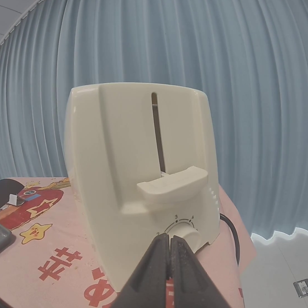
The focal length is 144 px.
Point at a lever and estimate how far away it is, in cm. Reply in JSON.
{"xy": [173, 187], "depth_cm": 8.3}
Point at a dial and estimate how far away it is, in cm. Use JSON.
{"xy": [183, 233], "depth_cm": 9.9}
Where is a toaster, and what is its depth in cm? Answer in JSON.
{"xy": [116, 171], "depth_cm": 8.3}
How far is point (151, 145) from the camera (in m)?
0.10
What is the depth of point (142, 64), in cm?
80.2
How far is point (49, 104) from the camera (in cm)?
95.2
